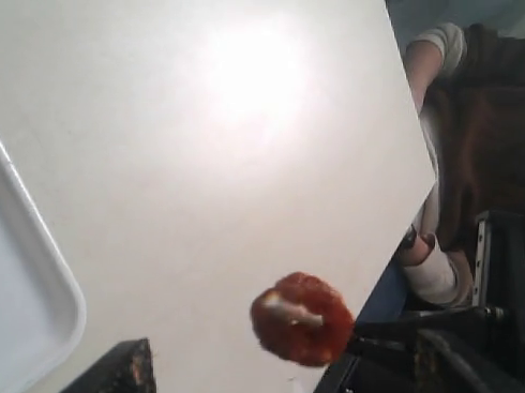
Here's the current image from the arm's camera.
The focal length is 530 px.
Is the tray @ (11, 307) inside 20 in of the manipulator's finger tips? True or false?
true
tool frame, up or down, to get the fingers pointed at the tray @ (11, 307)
down
